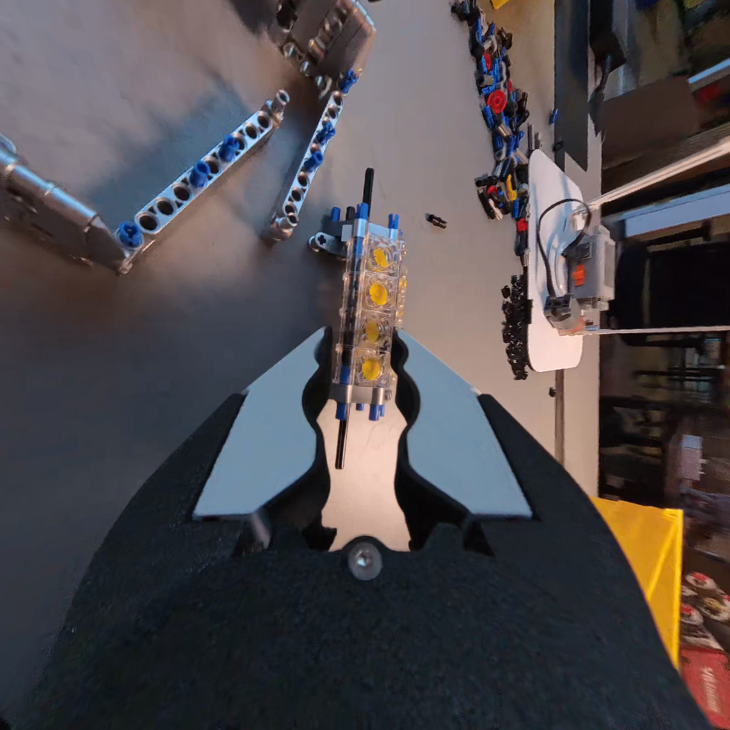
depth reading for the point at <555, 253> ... 0.331 metres
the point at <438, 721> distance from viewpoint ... 0.037 metres
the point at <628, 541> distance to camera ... 0.277 metres
